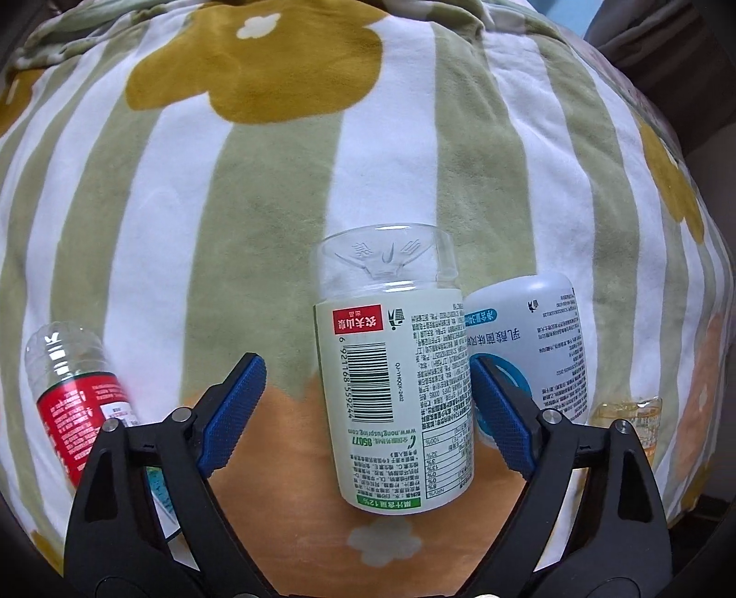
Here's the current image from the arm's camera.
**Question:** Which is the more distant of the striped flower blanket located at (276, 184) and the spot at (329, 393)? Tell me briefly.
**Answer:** Farther: the striped flower blanket located at (276, 184)

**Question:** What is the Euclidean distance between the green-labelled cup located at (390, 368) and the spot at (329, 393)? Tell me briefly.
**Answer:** Best guess: 2.6 cm.

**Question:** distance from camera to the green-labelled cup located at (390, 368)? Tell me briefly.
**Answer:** Looks like 8.4 cm.

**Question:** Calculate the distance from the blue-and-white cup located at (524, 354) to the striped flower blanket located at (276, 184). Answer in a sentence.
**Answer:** The distance is about 14.5 cm.

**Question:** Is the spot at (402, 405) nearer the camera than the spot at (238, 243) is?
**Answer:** Yep.

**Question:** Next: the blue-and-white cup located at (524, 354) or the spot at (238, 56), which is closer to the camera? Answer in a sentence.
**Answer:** That's the blue-and-white cup located at (524, 354).

